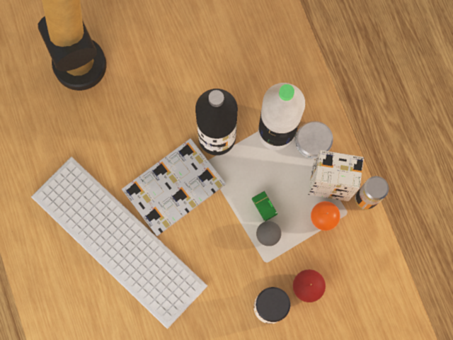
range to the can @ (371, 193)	6 feet.
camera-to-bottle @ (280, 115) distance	5 feet.
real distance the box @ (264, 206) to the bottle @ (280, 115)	1 foot.
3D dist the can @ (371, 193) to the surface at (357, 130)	3 feet.
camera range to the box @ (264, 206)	6 feet.
